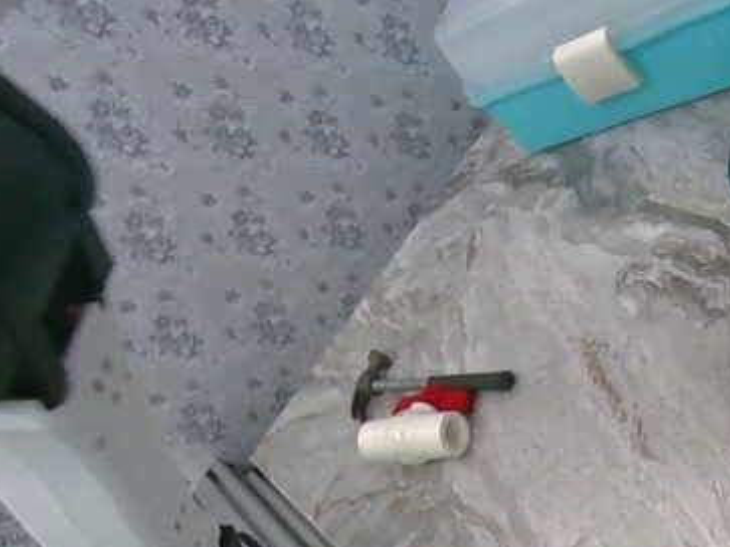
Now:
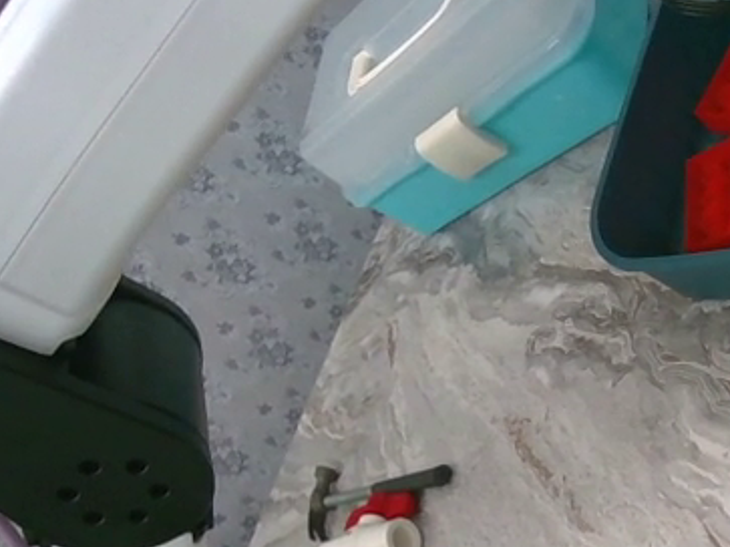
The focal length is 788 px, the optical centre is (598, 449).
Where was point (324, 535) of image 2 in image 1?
[365, 417]
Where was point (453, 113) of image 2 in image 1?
[600, 32]
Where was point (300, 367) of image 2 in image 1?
[367, 255]
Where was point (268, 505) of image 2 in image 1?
[307, 381]
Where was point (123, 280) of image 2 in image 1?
moved
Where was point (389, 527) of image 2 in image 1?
[443, 418]
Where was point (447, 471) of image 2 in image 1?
[510, 378]
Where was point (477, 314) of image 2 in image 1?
[570, 237]
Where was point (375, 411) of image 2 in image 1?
[441, 309]
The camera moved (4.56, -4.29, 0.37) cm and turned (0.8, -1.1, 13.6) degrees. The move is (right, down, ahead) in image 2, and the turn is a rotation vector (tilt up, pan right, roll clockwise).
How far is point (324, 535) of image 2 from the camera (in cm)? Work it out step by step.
In image 1: (365, 417)
Lens distortion: small
Without the rotation = (365, 417) rotated by (-0.8, 1.1, -13.6) degrees = (382, 482)
Shift in x = 382 - 324 = 58 px
Pixels from centre = 382 - 598 = -216 px
Depth = (focal length * move right - pixels from centre * move ahead) / shift = (788 * 4.56 - (-216) * 0.37) / 58 = (3593.28 - (-79.92)) / 58 = 3673.2 / 58 = 63.3 cm
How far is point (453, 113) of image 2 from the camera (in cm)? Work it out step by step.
In image 1: (600, 32)
Lens distortion: small
Without the rotation = (600, 32) rotated by (-0.8, 1.1, -13.6) degrees = (519, 56)
Shift in x = 519 - 453 = 66 px
Pixels from centre = 519 - 598 = -79 px
Depth = (focal length * move right - pixels from centre * move ahead) / shift = (788 * 4.56 - (-79) * 0.37) / 66 = (3593.28 - (-29.23)) / 66 = 3622.51 / 66 = 54.9 cm
